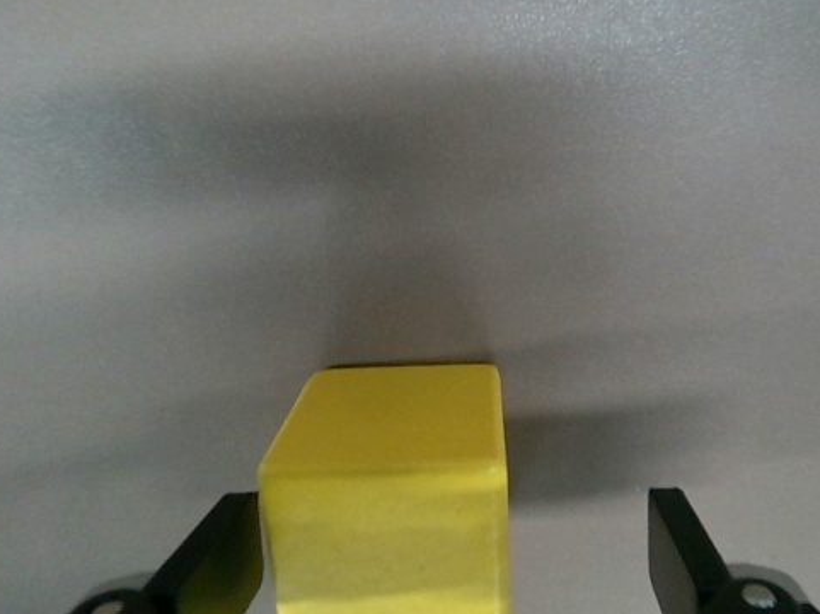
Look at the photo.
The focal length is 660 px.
**the 3d offset from hand to the yellow block in hand frame
Answer in m.**
left by 0.012 m, then up by 0.023 m, then back by 0.034 m

